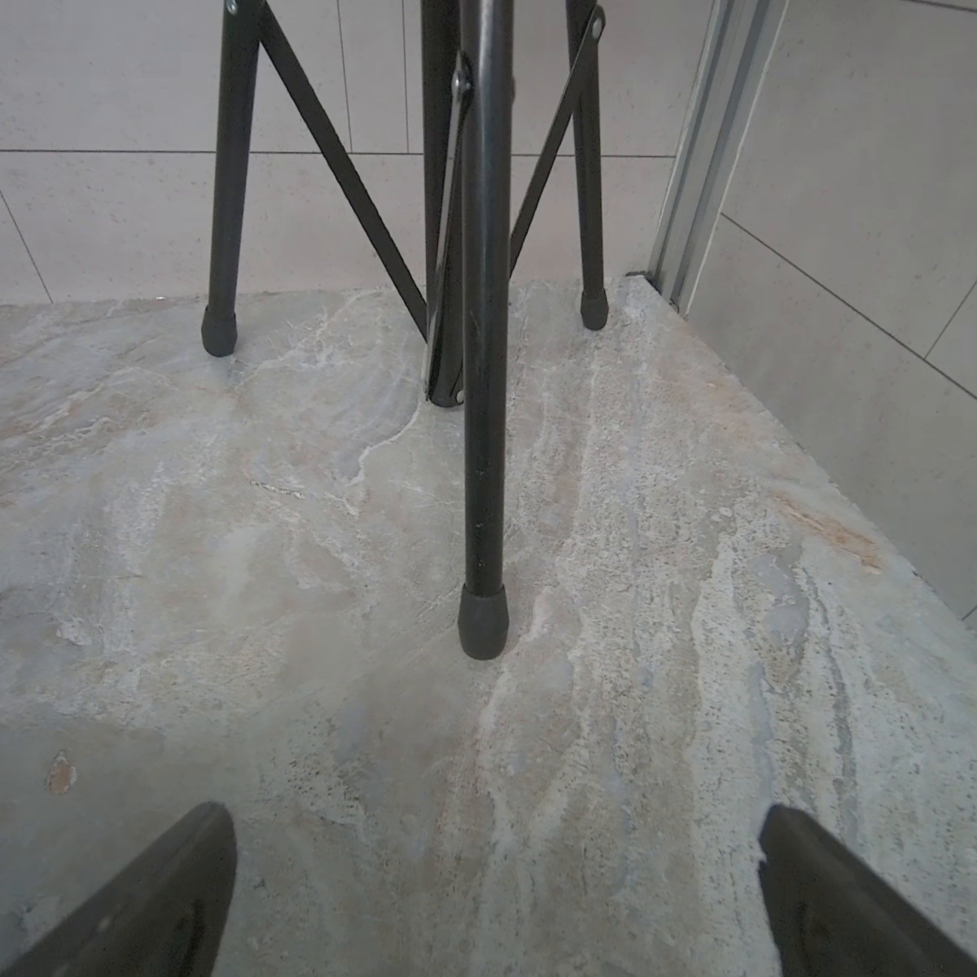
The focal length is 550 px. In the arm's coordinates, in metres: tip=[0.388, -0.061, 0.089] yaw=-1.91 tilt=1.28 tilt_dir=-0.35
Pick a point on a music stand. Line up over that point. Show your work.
Music stand: at (485, 422)
Where the gripper would land: (484, 944)
Error right in the image ≈ -0.006 m
Error up in the image ≈ 0.106 m
Image right, in the arm's axes = (cos(yaw), sin(yaw)) = (cos(-1.91), sin(-1.91)) = (-0.333, -0.943)
Image up, in the arm's axes = (-sin(yaw), cos(yaw)) = (0.943, -0.333)
Move = error right × image right + error up × image up = -0.006 × (-0.333, -0.943) + 0.106 × (0.943, -0.333) = (0.102, -0.030) m
Target = tip + move = (0.388, -0.061) + (0.102, -0.030) = (0.490, -0.091) m
Length of the move = √(0.102² + (-0.030)²) = 0.106 m
Lined up before moving (within 0.02 m)? 0.106 ≥ 0.02, so no
